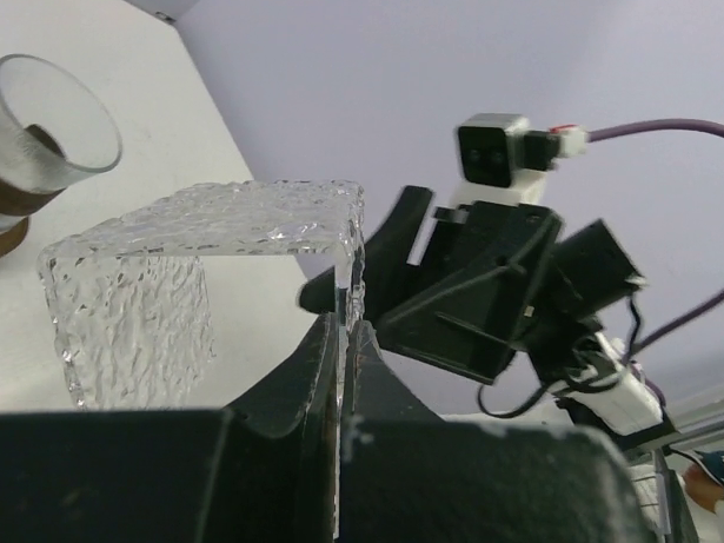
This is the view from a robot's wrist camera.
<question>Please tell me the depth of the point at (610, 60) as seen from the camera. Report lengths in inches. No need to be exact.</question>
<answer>Estimated at 27 in.</answer>
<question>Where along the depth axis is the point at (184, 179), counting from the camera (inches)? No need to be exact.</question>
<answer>Somewhere near 25 in.</answer>
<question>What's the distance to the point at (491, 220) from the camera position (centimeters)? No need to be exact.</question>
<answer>It's about 29 cm away.</answer>
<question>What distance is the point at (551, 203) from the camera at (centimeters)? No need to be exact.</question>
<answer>74 cm.</answer>
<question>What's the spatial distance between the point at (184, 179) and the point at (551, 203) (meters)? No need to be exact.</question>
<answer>Somewhere around 0.56 m.</answer>
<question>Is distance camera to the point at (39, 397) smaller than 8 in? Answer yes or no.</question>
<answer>No.</answer>
